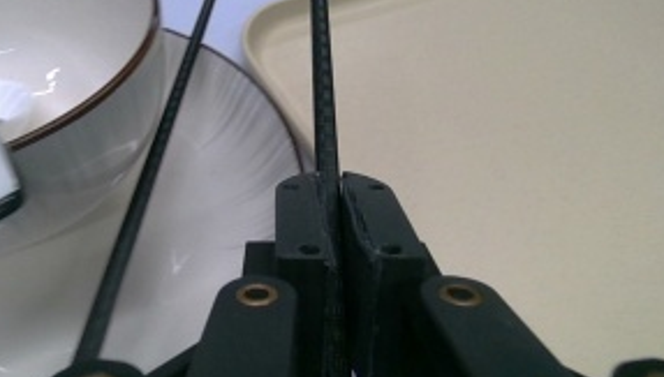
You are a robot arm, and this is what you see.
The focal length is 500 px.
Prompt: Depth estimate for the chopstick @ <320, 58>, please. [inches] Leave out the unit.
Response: 5.4

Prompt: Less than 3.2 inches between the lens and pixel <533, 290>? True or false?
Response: False

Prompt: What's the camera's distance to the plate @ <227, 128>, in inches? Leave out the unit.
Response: 7.3

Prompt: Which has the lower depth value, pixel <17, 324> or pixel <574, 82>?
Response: pixel <17, 324>

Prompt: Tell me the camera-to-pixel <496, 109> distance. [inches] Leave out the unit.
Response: 9.1

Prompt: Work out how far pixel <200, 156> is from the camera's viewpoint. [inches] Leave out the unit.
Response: 7.2

